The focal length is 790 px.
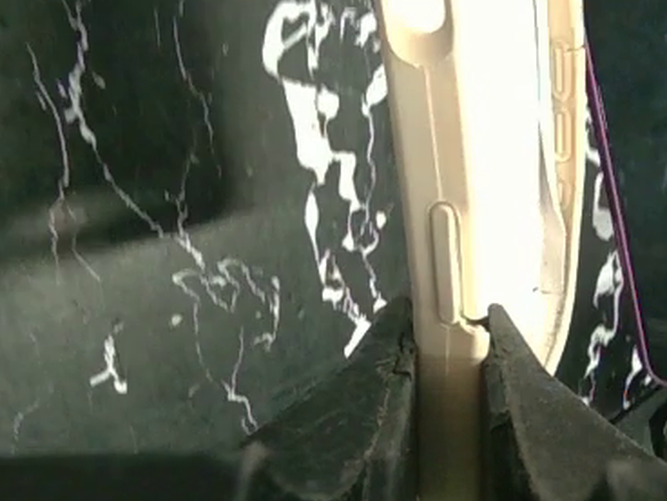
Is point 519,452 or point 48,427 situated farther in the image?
point 48,427

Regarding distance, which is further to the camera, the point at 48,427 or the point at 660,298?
the point at 660,298

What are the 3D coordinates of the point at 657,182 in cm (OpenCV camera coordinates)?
(9.8, -2.0, 22.5)

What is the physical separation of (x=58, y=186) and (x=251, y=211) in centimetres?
5.1

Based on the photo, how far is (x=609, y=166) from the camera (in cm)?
22.3

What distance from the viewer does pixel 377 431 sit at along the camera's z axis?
86 mm

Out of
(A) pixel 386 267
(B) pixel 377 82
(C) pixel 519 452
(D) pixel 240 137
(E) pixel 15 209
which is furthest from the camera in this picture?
(A) pixel 386 267

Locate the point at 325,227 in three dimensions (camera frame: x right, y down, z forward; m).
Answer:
(-0.002, -0.007, 0.241)

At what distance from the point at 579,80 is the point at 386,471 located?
0.370 feet

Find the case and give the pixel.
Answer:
[461,53]

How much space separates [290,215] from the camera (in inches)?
9.11

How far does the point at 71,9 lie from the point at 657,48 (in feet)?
0.493

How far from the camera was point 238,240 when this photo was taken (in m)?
0.224

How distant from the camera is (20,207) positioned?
0.188 meters

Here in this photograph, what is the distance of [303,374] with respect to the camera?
0.250 metres

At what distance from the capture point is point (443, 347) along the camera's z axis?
11.0 cm

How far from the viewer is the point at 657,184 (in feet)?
0.739

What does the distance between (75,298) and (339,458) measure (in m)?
0.138
